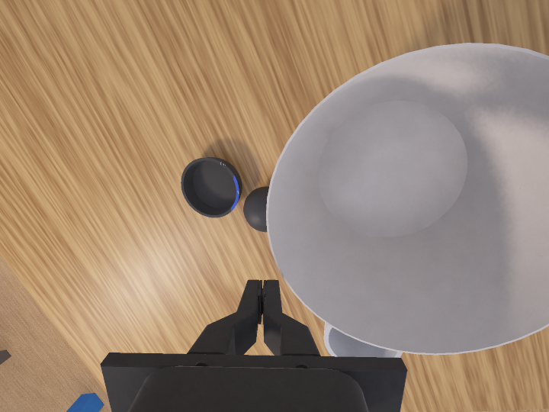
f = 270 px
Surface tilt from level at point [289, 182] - 82°
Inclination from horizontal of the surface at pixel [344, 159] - 0°
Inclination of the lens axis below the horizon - 65°
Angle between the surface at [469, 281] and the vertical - 8°
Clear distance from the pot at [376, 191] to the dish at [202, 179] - 67mm
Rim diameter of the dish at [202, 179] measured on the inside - 56mm
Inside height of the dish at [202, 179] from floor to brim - 14mm
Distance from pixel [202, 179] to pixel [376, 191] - 169mm
